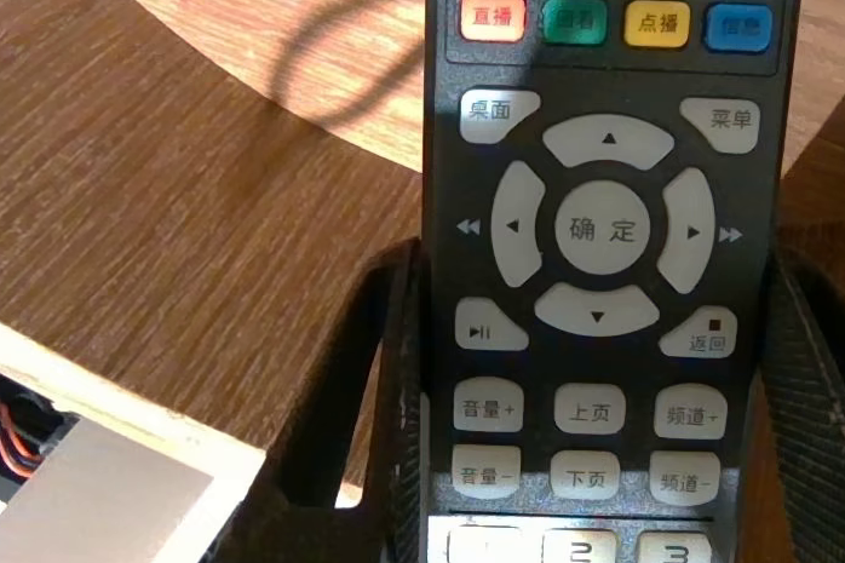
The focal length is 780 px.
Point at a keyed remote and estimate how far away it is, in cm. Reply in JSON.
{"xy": [610, 72], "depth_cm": 9.8}
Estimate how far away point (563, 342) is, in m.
0.106
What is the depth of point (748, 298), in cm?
10.4
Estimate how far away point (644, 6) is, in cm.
9.7
